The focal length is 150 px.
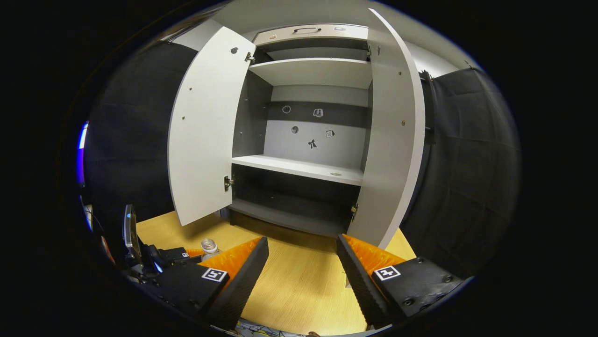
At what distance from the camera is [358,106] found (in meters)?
0.58

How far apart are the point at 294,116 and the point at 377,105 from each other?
442 millimetres

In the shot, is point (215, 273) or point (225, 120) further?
point (225, 120)

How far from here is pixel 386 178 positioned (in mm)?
217

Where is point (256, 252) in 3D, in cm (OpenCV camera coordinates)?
(-3.7, 8.0, 10.9)

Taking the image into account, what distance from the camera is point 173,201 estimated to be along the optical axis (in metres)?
0.31

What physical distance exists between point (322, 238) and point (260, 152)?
55.1cm

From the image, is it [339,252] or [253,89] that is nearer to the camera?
[339,252]

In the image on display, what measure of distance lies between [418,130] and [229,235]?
2.328ft

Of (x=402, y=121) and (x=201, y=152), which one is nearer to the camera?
(x=402, y=121)

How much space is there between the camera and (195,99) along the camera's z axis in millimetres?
303

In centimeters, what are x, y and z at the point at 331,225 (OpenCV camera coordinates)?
(12.8, 24.9, 56.6)

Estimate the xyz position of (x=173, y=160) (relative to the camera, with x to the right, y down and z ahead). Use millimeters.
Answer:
(-340, -35, 295)

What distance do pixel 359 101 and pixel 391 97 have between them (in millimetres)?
442

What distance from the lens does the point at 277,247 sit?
0.53 metres

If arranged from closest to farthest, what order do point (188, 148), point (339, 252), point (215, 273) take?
point (215, 273) → point (339, 252) → point (188, 148)

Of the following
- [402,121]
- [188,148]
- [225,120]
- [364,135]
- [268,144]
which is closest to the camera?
[402,121]

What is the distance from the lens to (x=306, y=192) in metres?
0.79

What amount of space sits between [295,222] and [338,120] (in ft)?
1.74

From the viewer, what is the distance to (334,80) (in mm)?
533

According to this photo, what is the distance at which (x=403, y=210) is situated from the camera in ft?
0.49

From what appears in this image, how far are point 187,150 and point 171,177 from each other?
0.10 metres

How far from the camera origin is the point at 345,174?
493 millimetres
